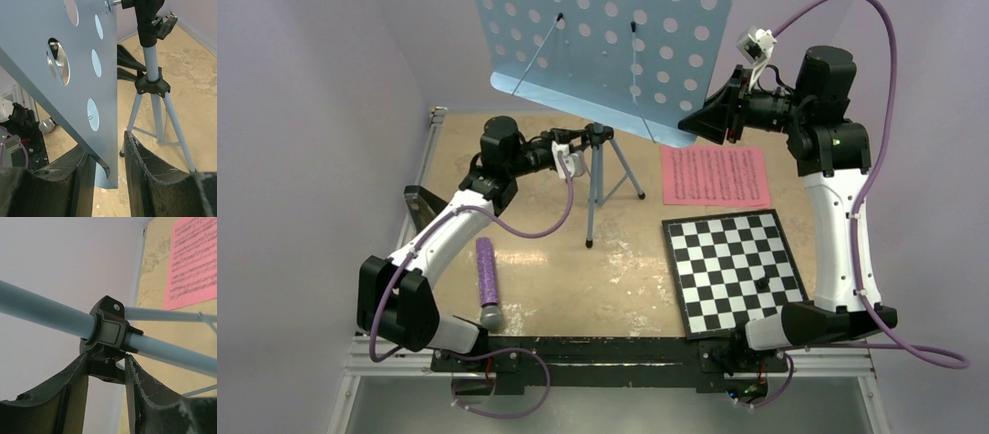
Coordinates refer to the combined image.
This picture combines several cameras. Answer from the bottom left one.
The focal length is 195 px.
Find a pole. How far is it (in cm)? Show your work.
Location: (35, 309)
Edges: (28, 320), (36, 294)
Size in the image = √((36 − 28)² + (320 − 294)²) = 27 px
Actual size ≈ 1.8 cm
Depth = focal length × actual size / size in the image = 195 × 1.8 / 27 = 13.0 cm
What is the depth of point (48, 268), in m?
0.549
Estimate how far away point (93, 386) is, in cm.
8.7
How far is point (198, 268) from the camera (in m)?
0.490
